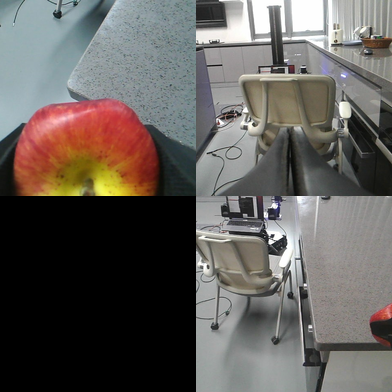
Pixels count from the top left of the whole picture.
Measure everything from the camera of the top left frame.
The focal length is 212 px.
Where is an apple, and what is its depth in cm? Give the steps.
Position in the image: (86, 148)
Opposite edges: (16, 147), (154, 147)
Span in pixels = 154 - 16 = 138 px
Real span ~ 5.8 cm
Distance = focal length * real span / span in pixels = 212 * 5.8 / 138 = 8.9 cm
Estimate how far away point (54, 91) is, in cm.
124.9
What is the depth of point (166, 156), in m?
0.084
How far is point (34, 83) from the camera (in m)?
1.283
